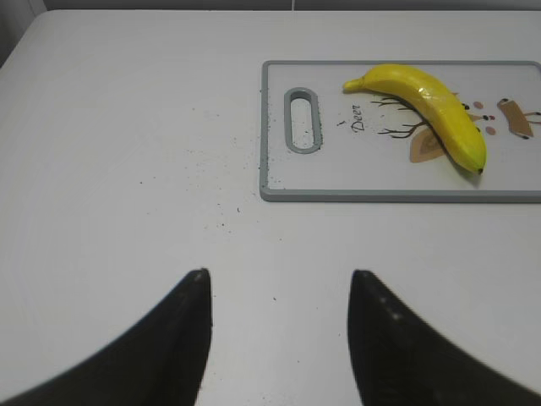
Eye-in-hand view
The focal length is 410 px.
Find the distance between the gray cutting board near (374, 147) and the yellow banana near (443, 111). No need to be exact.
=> 0.08 m
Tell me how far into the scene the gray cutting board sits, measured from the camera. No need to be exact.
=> 0.45 m
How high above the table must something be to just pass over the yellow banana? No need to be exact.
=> 0.03 m
